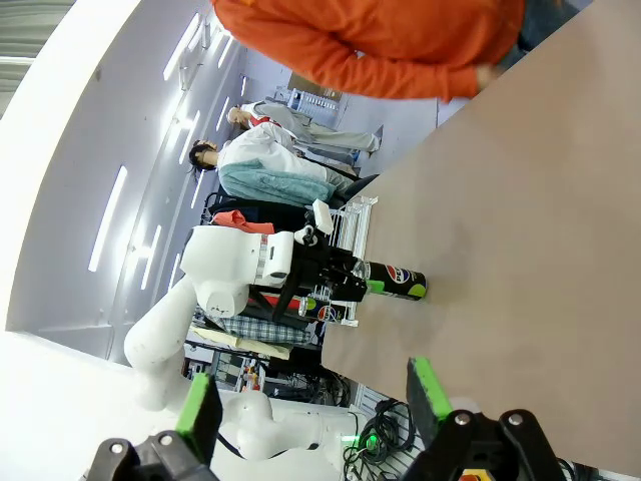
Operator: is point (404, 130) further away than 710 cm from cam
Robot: No
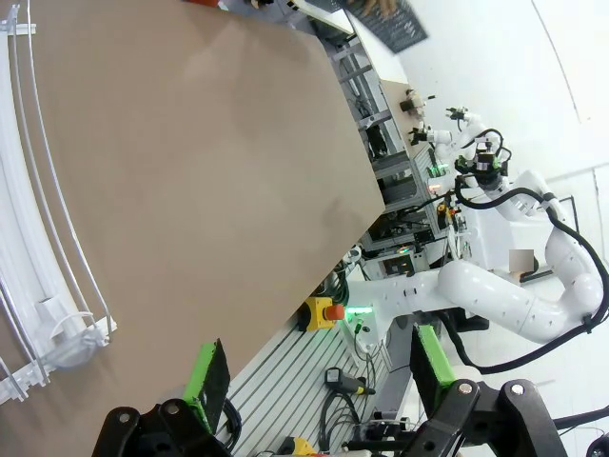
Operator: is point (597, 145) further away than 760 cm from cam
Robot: No
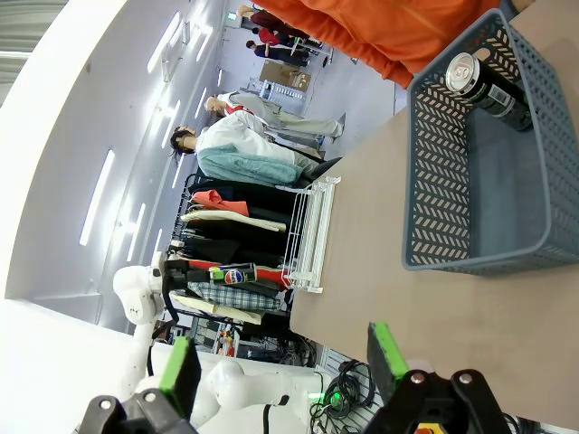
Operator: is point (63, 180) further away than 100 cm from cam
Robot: Yes
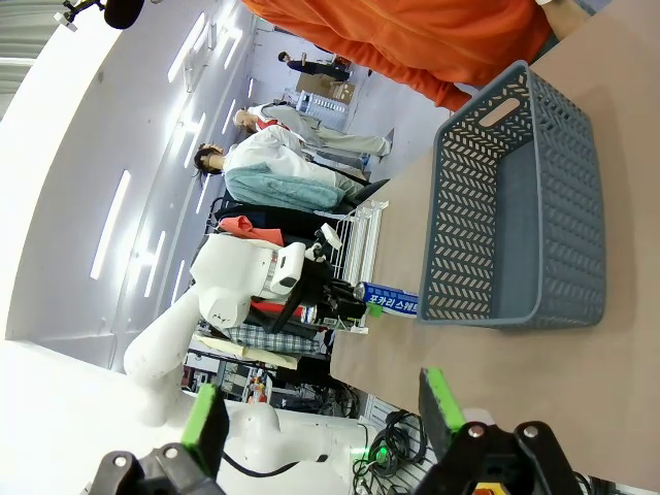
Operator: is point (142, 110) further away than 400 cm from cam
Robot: No
